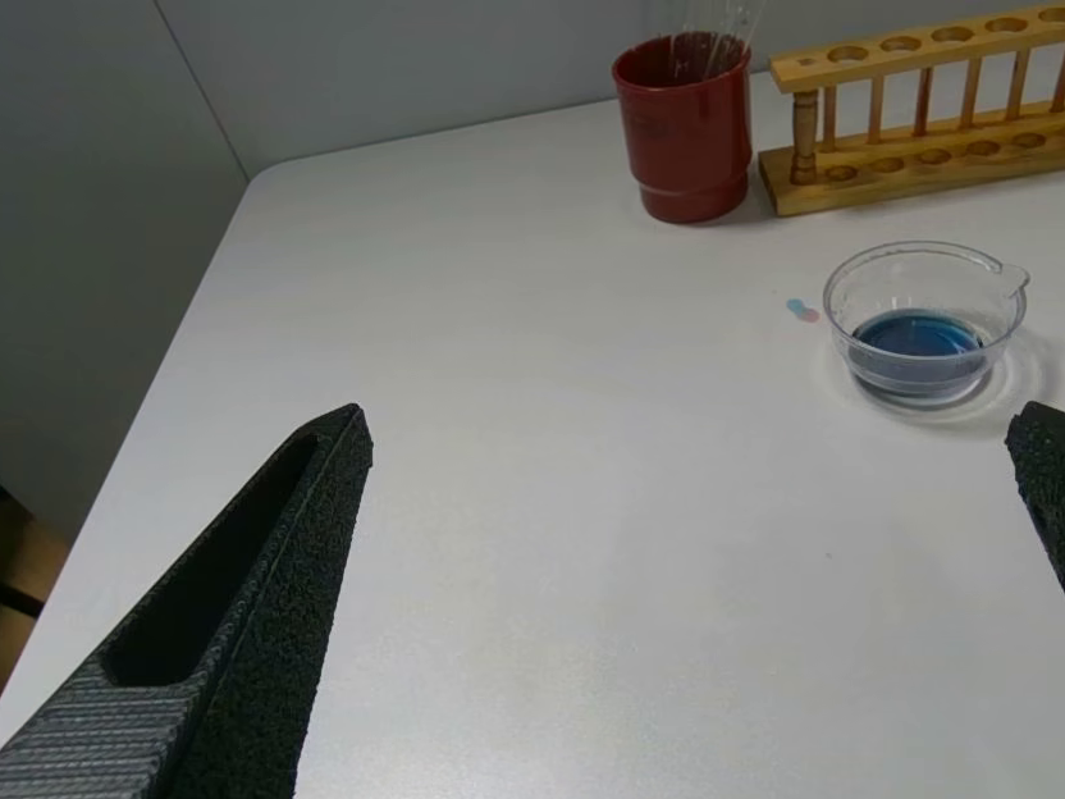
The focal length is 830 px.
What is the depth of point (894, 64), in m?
0.441
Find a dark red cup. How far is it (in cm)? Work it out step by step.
Pixel: (685, 117)
Edge pixels: (625, 137), (748, 119)
Apparent size = √((748 - 625)² + (137 - 119)²) = 124 px
True size ≈ 7.2 cm
Distance = focal length · true size / apparent size = 830 · 7.2 / 124 = 48.2 cm
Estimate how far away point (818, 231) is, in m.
0.486
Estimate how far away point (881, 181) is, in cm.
49.1
